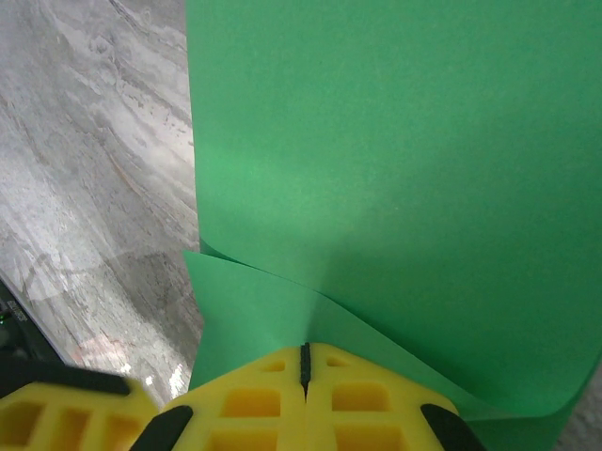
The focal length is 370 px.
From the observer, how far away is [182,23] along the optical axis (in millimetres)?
92

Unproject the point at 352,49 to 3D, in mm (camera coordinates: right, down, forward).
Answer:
(9, -31, 65)

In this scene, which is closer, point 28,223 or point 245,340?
point 245,340

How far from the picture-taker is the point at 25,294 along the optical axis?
33.8 cm

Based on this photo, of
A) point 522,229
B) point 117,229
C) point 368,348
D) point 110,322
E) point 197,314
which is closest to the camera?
point 522,229

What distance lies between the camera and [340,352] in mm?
85

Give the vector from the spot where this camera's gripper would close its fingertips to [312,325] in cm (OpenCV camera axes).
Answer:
(0.2, -1.1, -0.3)

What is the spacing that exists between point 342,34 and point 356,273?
4.7cm

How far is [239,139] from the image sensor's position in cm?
9.1

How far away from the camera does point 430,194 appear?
63 mm

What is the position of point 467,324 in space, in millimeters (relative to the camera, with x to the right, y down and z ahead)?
(29, 18, 65)

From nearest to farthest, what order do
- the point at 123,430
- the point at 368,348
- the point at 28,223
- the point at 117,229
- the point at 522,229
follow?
the point at 522,229 → the point at 368,348 → the point at 123,430 → the point at 117,229 → the point at 28,223

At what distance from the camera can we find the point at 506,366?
0.06 m

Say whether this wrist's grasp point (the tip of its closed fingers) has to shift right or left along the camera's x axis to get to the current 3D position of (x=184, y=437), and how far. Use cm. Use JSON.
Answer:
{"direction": "left", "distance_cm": 1.9}

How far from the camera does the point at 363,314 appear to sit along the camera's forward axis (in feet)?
0.26

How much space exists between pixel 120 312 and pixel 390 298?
6.13 inches

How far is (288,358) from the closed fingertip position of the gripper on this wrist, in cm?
1.3

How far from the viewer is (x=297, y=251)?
3.47 inches

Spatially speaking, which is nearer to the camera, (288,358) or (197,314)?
(288,358)

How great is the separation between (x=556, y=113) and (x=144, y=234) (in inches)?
5.23

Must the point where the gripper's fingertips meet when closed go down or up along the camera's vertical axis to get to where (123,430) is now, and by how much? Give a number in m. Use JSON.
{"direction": "down", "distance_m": 0.024}

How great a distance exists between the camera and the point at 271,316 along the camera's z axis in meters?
0.10

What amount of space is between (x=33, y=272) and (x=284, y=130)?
11.94 inches

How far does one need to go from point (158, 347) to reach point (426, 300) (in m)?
0.13

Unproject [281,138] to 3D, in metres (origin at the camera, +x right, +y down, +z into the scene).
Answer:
(-0.005, -0.019, 0.081)

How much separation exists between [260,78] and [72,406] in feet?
0.33

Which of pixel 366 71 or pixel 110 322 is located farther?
pixel 110 322
